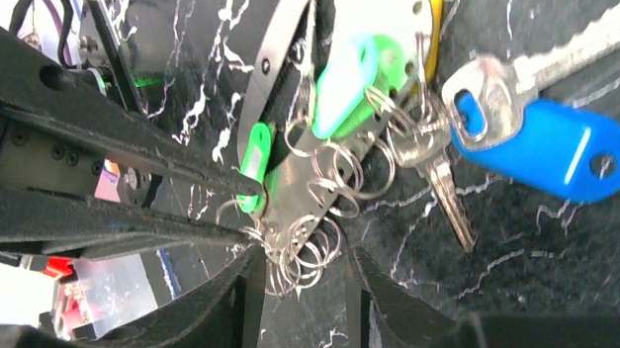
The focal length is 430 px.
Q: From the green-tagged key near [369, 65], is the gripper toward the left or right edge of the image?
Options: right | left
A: left
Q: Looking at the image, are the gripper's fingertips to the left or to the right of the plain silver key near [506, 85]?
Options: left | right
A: left
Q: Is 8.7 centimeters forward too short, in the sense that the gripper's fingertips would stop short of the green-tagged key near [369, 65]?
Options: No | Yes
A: No
